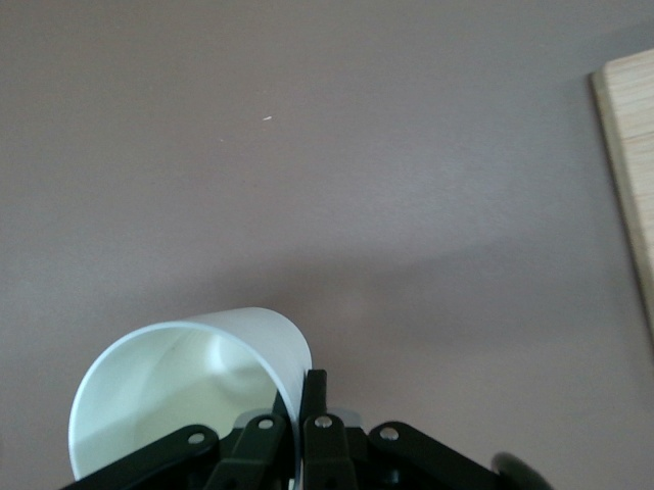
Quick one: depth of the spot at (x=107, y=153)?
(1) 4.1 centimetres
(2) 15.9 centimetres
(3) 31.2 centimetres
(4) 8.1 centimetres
(3) 31.2 centimetres
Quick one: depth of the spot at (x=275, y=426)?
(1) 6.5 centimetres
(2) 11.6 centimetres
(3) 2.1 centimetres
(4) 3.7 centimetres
(2) 11.6 centimetres
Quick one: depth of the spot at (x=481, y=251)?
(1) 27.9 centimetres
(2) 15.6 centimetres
(1) 27.9 centimetres
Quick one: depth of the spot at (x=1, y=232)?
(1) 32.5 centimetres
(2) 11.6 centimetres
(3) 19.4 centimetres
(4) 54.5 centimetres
(1) 32.5 centimetres
